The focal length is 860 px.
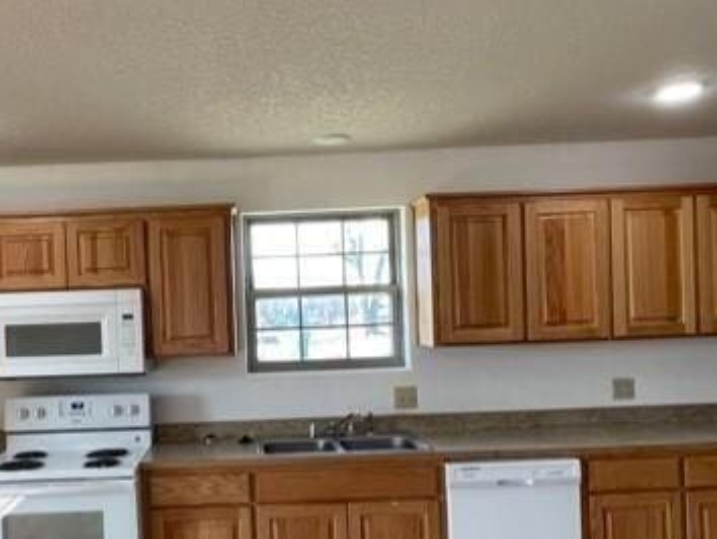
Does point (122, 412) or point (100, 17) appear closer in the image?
point (100, 17)

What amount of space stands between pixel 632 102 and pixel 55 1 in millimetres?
2458

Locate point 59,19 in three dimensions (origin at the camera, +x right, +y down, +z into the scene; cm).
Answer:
(-81, -68, 229)

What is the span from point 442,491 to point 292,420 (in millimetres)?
902

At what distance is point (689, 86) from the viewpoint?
353cm

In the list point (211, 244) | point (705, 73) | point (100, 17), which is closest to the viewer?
point (100, 17)

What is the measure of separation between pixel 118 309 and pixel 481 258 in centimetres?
168

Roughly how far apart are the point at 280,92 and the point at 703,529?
256cm

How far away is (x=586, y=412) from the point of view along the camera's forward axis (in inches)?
176

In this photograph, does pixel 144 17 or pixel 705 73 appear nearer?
pixel 144 17

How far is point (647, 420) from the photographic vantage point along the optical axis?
4457 millimetres

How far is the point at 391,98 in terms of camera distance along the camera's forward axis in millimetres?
3367

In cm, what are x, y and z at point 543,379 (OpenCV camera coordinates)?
(91, 56, 445)

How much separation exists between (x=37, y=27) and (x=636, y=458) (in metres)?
2.95

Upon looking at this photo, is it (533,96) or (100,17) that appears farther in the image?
(533,96)

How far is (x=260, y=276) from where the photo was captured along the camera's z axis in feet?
14.5

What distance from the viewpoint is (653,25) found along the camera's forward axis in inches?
108

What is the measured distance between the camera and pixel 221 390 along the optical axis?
426 centimetres

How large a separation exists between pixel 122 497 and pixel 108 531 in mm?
155

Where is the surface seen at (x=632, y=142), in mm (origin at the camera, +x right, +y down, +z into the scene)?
(1357, -629, 4593)

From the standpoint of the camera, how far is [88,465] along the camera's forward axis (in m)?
3.57

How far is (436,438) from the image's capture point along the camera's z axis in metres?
4.17

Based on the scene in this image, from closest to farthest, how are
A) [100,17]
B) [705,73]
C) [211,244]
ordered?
[100,17] → [705,73] → [211,244]
